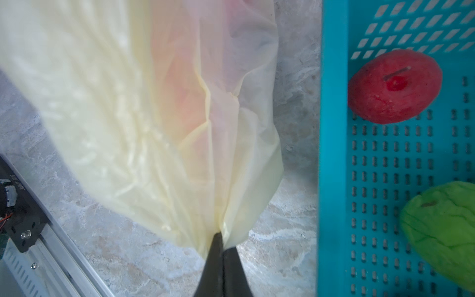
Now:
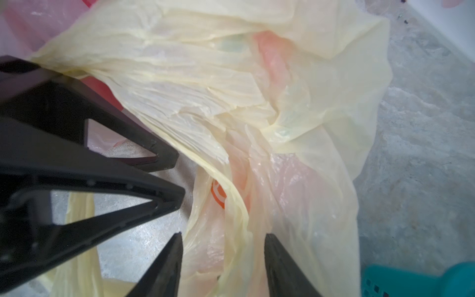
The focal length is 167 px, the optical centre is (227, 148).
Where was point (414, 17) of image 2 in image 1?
out of view
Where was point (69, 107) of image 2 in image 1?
moved
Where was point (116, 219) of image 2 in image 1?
moved
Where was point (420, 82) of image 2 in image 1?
out of view
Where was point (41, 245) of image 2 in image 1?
moved
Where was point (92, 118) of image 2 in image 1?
moved
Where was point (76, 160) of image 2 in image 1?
moved
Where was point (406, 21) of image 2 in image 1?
out of view
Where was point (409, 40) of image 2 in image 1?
out of view
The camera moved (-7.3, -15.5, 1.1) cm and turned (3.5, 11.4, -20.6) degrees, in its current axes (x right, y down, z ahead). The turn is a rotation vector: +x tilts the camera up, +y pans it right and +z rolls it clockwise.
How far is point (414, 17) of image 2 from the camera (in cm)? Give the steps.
Match in image 1: out of view, so can't triangulate
Estimated depth ≈ 28.7 cm
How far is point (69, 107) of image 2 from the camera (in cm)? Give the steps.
Match in image 1: it moved, so can't triangulate
Estimated depth ≈ 9.8 cm
